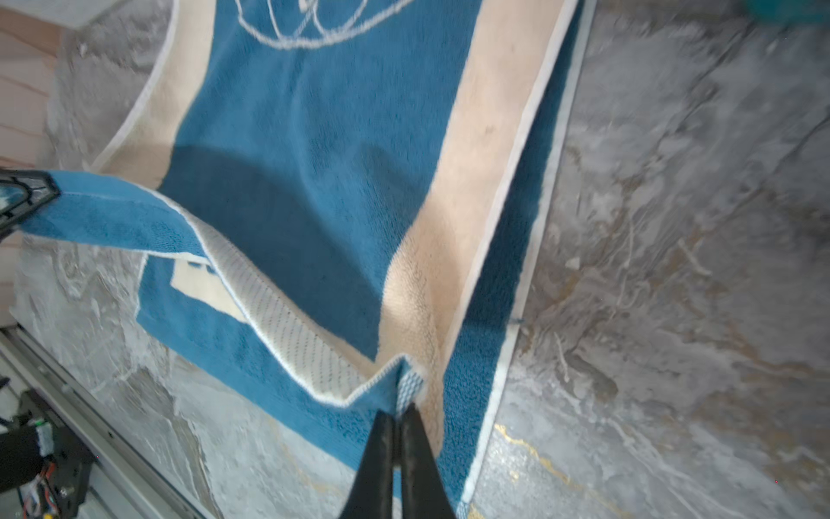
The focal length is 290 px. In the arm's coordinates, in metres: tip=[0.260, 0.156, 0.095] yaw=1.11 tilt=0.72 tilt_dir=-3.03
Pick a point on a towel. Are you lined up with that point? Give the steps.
Towel: at (330, 159)
Going straight down, the gripper lands at: (452, 366)
Gap right in the image: about -0.070 m
Gap up in the image: about 0.119 m
Image right, in the arm's axes = (cos(yaw), sin(yaw)) = (cos(1.11), sin(1.11)) = (0.445, 0.896)
Image up, in the arm's axes = (-sin(yaw), cos(yaw)) = (-0.896, 0.445)
Move = gap right * image right + gap up * image up = -0.070 * (0.445, 0.896) + 0.119 * (-0.896, 0.445) = (-0.138, -0.010) m
Goal = tip + move = (0.260, 0.156) + (-0.138, -0.010) = (0.122, 0.146) m
Length of the move = sqrt((-0.138)^2 + (-0.010)^2) = 0.138 m
Lined up (within 0.02 m)? 0.138 >= 0.02, so no
